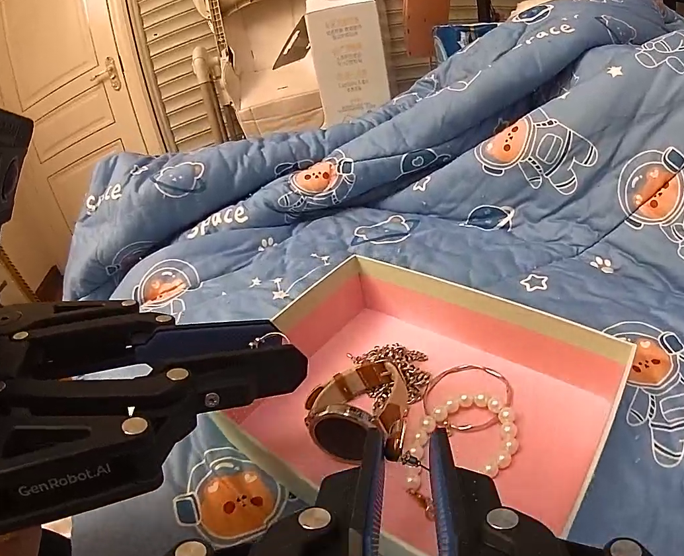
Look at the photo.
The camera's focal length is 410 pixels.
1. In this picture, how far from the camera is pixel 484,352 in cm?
25.6 cm.
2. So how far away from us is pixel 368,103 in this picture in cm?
64.5 cm.
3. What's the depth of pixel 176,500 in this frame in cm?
20.2 cm.
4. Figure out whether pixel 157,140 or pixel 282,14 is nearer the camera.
Pixel 282,14.
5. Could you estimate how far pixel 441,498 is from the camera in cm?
8.2 cm.
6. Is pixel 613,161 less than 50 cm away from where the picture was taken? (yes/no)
Yes.
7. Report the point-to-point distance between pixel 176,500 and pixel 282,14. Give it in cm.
148.1 cm.
